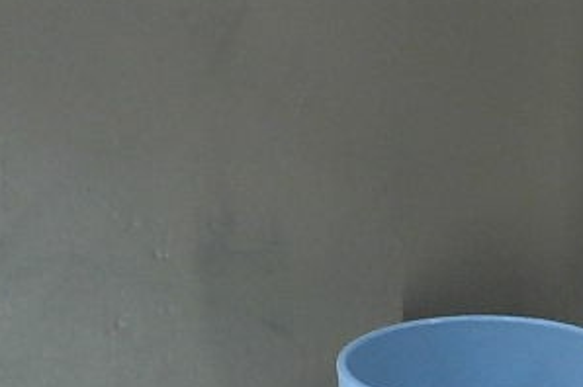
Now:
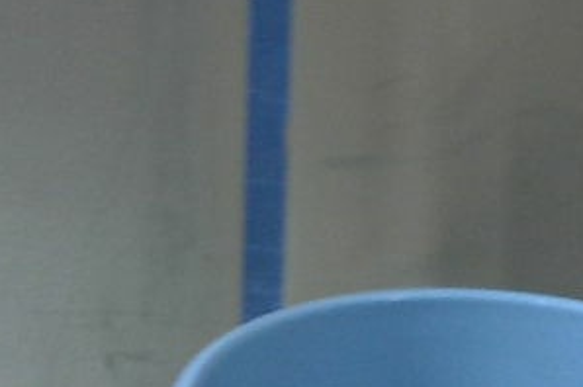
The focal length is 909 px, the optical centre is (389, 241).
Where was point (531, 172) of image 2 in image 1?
[60, 302]
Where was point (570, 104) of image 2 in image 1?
[86, 249]
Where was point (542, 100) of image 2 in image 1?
[64, 247]
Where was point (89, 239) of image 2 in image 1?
out of view
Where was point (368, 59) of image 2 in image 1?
out of view
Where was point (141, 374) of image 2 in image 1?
out of view
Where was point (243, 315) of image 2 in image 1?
out of view
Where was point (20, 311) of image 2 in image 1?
out of view
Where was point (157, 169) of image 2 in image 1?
out of view
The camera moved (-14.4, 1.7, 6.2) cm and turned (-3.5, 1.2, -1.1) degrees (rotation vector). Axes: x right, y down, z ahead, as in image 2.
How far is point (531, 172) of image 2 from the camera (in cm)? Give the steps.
Same point in image 1: (60, 302)
Lens distortion: small
With the camera's turn undone = (60, 302) rotated by (3.5, -1.2, 1.1) degrees = (38, 240)
Parallax in x = 38 − 531 = -493 px
Pixels from centre = 38 − 389 = -351 px
Depth = (focal length × move right − pixels from centre × move ahead) / parallax = (909 × (-14.4) − (-351) × 6.2) / (-493) = (-13089.6 − (-2176.2)) / (-493) = -10913.4 / (-493) = 22.1 cm
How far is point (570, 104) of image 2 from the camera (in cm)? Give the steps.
Same point in image 1: (86, 249)
Lens distortion: small
With the camera's turn undone = (86, 249) rotated by (3.5, -1.2, 1.1) degrees = (65, 187)
Parallax in x = 65 − 570 = -505 px
Pixels from centre = 65 − 389 = -324 px
Depth = (focal length × move right − pixels from centre × move ahead) / parallax = (909 × (-14.4) − (-324) × 6.2) / (-505) = (-13089.6 − (-2008.8)) / (-505) = -11080.8 / (-505) = 21.9 cm
